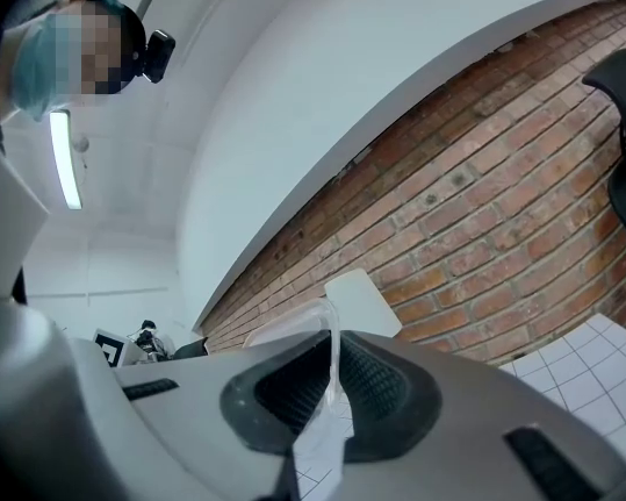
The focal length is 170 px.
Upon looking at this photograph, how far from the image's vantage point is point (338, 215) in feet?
1.90

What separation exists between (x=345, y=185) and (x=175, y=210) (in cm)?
296.0

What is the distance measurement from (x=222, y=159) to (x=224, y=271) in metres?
0.70

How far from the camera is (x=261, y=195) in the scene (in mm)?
648

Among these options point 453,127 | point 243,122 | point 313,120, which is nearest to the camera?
point 453,127

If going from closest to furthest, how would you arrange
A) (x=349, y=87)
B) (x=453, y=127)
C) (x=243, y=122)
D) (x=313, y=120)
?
(x=453, y=127), (x=349, y=87), (x=313, y=120), (x=243, y=122)

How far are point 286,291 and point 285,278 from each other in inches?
2.30

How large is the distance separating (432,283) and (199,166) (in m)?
2.04

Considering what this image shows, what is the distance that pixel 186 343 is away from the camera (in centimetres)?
222.3

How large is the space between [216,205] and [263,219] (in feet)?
1.98

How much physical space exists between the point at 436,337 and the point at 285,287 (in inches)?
24.31

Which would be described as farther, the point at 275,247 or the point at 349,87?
the point at 275,247

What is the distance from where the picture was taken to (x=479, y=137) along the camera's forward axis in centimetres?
27.4

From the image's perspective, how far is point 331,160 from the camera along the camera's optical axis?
46.7 cm

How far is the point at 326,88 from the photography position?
42.7cm

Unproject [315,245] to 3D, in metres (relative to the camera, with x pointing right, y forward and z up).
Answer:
(0.008, 0.656, 0.017)

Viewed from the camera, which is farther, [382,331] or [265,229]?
[265,229]

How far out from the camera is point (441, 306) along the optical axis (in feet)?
1.19

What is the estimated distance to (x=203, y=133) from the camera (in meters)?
1.57

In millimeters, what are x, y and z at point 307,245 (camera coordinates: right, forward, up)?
(-23, 686, 18)

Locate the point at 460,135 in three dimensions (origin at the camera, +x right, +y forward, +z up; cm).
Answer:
(36.6, 30.5, 29.6)

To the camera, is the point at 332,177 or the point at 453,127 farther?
the point at 332,177

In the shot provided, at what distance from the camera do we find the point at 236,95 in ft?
3.23
